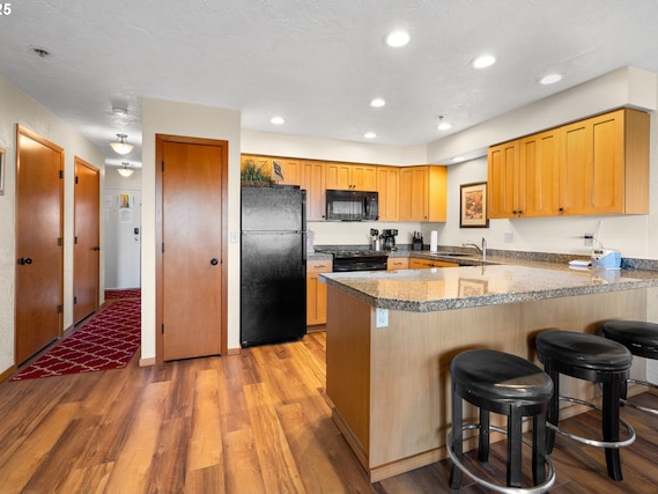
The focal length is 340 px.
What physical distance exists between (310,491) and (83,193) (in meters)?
4.60

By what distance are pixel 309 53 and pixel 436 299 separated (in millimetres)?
1924

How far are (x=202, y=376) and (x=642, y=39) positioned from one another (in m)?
4.01

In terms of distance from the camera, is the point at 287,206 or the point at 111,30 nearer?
the point at 111,30

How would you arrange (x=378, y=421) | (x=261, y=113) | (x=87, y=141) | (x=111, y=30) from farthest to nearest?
(x=87, y=141), (x=261, y=113), (x=111, y=30), (x=378, y=421)

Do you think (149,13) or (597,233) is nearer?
(149,13)

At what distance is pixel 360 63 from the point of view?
2520mm

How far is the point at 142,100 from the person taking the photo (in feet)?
10.2

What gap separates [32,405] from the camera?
2387mm

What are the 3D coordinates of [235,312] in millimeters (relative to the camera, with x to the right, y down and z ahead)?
(-945, 665, 3448)

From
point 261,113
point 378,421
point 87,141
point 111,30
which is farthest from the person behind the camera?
point 87,141

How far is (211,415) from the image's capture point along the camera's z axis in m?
2.27

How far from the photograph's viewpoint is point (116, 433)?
2064mm

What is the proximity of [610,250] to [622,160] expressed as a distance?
2.51ft

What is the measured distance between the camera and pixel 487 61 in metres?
2.49

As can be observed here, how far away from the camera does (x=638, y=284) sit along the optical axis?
2050mm

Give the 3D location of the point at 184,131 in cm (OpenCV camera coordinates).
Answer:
(-137, -109, 324)

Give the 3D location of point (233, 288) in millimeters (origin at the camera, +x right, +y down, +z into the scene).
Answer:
(-968, 420, 3447)

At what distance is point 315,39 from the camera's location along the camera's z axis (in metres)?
2.22

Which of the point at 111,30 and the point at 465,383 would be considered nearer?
the point at 465,383

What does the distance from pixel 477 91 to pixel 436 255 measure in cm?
200

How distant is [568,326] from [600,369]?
0.68 m

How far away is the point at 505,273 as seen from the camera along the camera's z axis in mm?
2316
